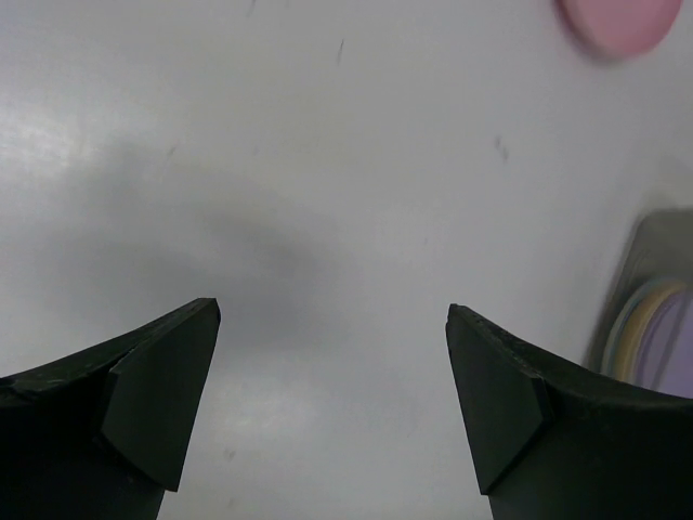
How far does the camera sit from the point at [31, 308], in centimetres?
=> Approx. 23 cm.
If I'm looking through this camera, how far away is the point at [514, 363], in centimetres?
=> Approx. 9 cm.
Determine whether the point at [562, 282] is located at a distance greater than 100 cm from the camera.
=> No.
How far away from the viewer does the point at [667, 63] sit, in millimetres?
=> Approx. 495 mm.
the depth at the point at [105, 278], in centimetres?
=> Approx. 24 cm.
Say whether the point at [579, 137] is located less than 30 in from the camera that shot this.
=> Yes.
